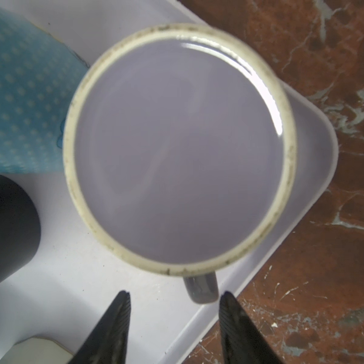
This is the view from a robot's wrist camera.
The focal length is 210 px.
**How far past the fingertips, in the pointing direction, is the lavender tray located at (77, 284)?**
0.060 m

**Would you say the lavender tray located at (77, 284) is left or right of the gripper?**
Left

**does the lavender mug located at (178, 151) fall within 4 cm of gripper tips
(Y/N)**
N

